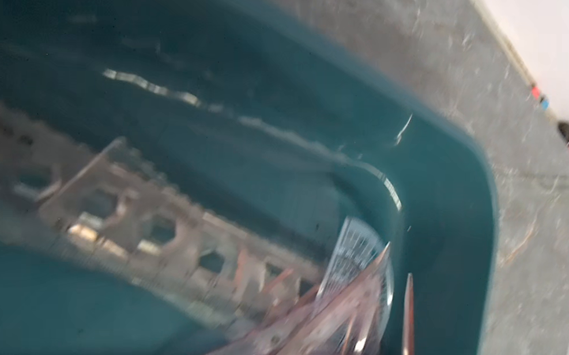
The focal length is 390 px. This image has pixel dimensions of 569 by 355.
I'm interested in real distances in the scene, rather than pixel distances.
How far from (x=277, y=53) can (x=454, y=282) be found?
0.147m

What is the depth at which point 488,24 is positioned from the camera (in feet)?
0.927

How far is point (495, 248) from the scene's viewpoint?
181 millimetres

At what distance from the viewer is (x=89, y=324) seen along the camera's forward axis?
0.150 meters

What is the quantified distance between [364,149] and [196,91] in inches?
3.12

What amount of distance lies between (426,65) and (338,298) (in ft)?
0.490

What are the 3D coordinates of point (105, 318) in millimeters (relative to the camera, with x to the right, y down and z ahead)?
(-59, 47, 152)

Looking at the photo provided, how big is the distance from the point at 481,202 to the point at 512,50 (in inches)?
8.74

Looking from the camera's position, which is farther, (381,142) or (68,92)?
(381,142)

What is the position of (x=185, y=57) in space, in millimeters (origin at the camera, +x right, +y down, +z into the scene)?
(-29, -35, 143)

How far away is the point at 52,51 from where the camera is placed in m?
0.138

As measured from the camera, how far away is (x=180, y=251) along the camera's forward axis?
15.4cm

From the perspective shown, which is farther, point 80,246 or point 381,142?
point 381,142

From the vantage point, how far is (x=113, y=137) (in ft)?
0.481

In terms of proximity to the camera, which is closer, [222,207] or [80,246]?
[80,246]

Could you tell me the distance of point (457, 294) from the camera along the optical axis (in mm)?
193

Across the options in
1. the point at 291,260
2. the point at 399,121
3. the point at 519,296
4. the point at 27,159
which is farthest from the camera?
the point at 519,296

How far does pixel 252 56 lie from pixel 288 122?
51 millimetres

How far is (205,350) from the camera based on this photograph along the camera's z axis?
169 millimetres

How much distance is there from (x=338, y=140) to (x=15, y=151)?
114 mm

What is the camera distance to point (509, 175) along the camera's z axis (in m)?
0.315

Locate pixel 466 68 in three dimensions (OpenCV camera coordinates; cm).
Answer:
(13.1, -7.6, 26.8)

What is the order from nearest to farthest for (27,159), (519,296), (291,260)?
(27,159)
(291,260)
(519,296)
